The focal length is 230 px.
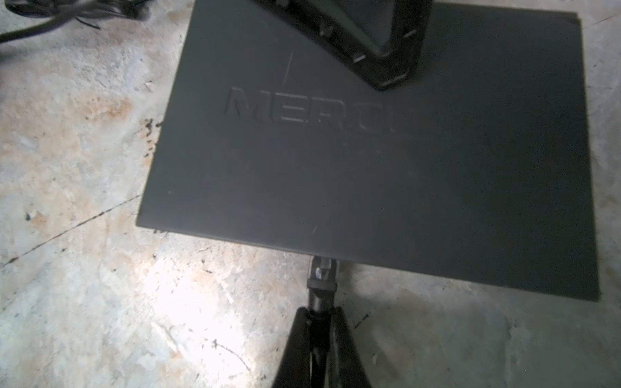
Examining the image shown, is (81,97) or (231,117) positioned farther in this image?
(81,97)

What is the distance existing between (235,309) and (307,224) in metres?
0.051

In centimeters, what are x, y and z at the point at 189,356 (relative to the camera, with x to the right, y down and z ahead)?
(-5.2, 6.5, 10.4)

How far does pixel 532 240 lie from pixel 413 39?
0.077 m

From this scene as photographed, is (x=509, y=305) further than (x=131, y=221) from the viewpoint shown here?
No

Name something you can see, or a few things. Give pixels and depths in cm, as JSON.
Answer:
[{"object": "plug", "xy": [322, 273], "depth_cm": 9.0}, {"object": "switch", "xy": [372, 180], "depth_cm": 8.8}]

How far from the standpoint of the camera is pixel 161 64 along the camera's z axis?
0.128 meters

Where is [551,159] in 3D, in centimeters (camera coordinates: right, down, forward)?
(9.2, -1.2, 8.4)

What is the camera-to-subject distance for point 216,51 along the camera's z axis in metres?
0.102

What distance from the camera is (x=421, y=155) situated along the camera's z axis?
0.288 feet

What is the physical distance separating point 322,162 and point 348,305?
0.191 ft

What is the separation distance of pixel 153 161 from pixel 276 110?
5.4 centimetres

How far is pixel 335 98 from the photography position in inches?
3.71

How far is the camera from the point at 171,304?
10.8 cm

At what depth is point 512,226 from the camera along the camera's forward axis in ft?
0.266

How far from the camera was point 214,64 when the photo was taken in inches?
3.99

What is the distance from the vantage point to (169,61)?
12.8 cm

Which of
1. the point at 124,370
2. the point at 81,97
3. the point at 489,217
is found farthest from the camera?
the point at 81,97
